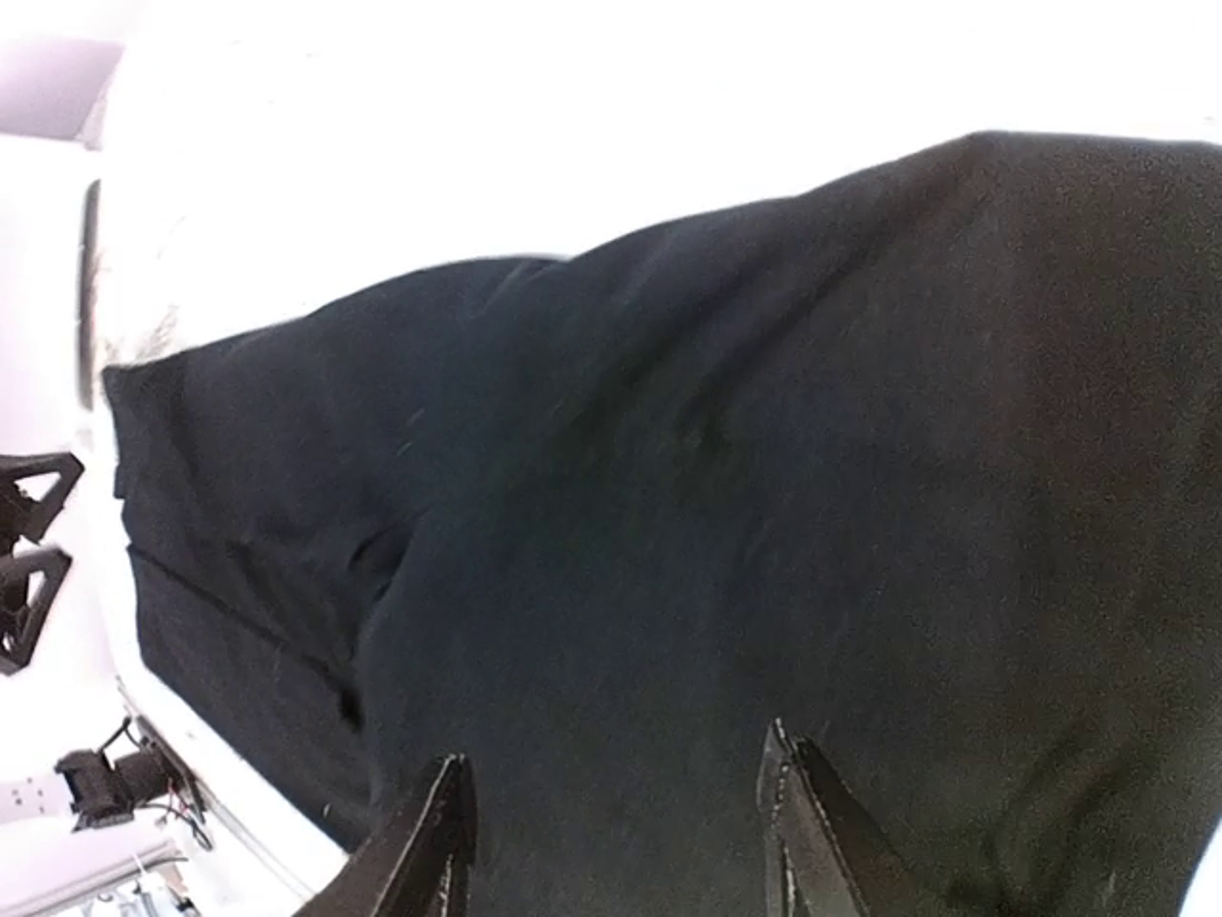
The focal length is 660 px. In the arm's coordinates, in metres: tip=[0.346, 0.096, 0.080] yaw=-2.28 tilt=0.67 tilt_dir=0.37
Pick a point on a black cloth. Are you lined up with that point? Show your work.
Black cloth: at (846, 459)
Where the gripper would land if lowered straight down: (762, 637)
Offset right in the image ≈ 0.018 m
Offset up in the image ≈ 0.044 m
Image right, in the arm's axes = (cos(yaw), sin(yaw)) = (cos(-2.28), sin(-2.28)) = (-0.651, -0.759)
Image up, in the arm's axes = (-sin(yaw), cos(yaw)) = (0.759, -0.651)
Move = offset right · image right + offset up · image up = 0.018 · (-0.651, -0.759) + 0.044 · (0.759, -0.651) = (0.022, -0.042) m
Goal = tip + move = (0.346, 0.096) + (0.022, -0.042) = (0.368, 0.054) m
Length of the move = √(0.022² + (-0.042)²) = 0.047 m
Lined up (within 0.02 m)? 0.047 ≥ 0.02, so no
